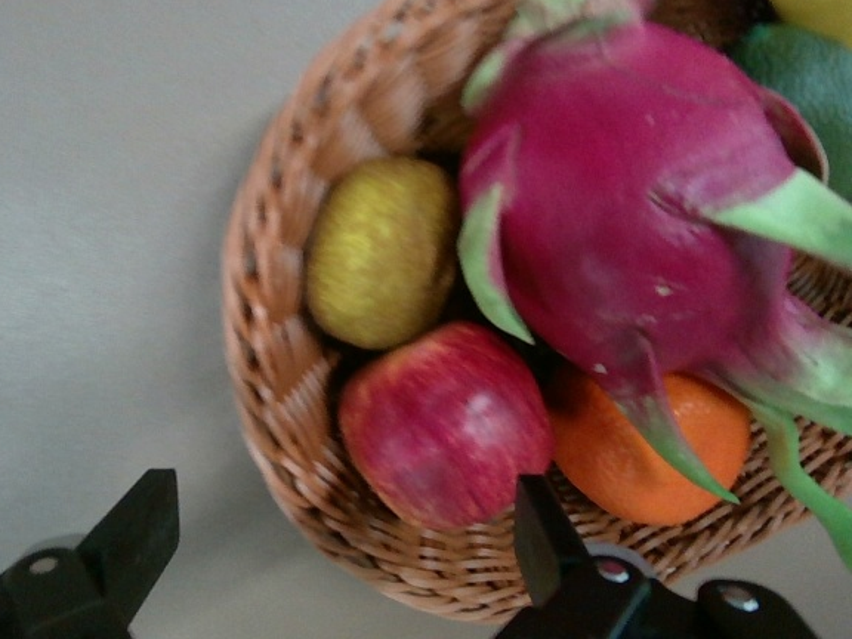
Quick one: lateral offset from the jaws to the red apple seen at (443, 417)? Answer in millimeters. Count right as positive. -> +29
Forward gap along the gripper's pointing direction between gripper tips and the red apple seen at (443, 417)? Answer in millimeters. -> 19
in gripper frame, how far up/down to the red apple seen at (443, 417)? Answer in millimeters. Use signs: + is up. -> +20
